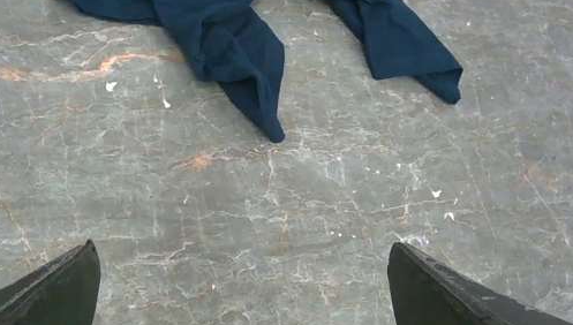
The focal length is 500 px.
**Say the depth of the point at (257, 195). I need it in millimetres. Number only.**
417

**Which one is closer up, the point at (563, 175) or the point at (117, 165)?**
point at (117, 165)

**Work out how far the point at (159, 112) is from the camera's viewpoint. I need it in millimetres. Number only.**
412

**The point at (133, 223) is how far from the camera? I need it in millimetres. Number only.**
368

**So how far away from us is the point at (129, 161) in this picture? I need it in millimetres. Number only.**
386

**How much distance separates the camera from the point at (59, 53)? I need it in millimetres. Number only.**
398

